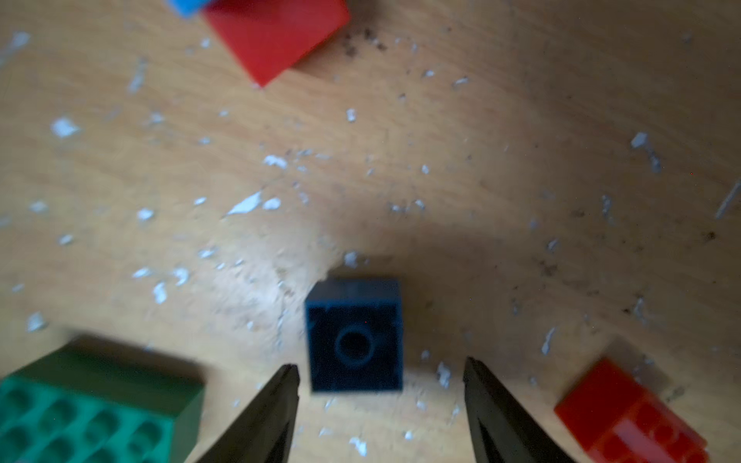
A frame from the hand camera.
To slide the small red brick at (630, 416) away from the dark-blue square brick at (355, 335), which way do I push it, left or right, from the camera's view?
right
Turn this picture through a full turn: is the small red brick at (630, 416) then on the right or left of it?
right
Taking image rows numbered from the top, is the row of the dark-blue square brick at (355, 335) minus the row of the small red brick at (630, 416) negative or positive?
negative
